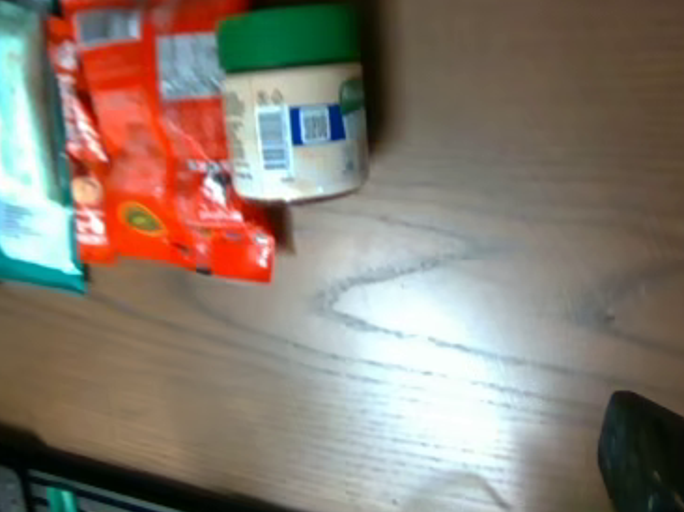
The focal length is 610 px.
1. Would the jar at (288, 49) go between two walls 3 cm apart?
No
